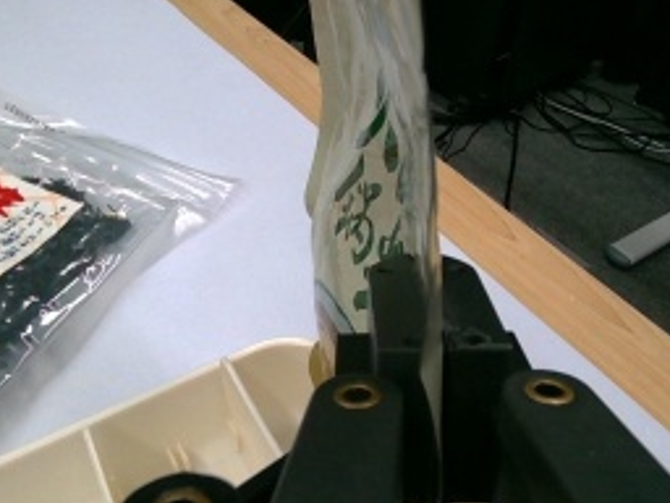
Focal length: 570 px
Is pixel (550, 113) or is pixel (469, 239) the farther one from the camera?
A: pixel (550, 113) B: pixel (469, 239)
A
Estimate the real-world distance between pixel (550, 113) and pixel (456, 30).
A: 0.8 m B: 0.5 m
B
How far into the scene is pixel (613, 352), counting from the camera?
0.3 m.
I'm checking: pixel (158, 56) further than 0.34 m from the camera?
A: Yes B: No
A
Find the real distance, not the image one, between pixel (613, 352) and pixel (503, 108).
A: 0.5 m B: 0.9 m C: 1.5 m
C
More than 3 m between the camera and pixel (503, 108)?
A: No B: Yes
A
Measure pixel (469, 239) to pixel (556, 153), straight line.
A: 5.4 m B: 2.8 m C: 10.4 m D: 1.4 m
D
I want to know how far pixel (556, 153) is from the camera.
A: 0.4 m B: 1.0 m C: 0.6 m D: 1.6 m
D
